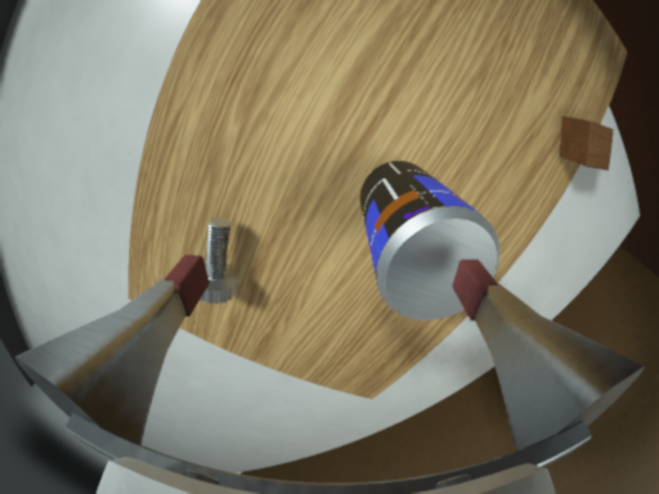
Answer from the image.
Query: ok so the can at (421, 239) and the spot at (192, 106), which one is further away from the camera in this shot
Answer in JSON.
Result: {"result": "spot at (192, 106)"}
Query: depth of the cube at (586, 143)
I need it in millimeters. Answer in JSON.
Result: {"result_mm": 147}
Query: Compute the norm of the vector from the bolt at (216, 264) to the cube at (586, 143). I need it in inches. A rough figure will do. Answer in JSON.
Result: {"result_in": 14}
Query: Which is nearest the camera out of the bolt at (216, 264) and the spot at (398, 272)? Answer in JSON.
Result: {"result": "spot at (398, 272)"}
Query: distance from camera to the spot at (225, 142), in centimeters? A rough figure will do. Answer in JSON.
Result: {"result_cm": 21}
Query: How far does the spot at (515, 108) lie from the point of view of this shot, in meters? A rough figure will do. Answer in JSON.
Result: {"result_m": 0.18}
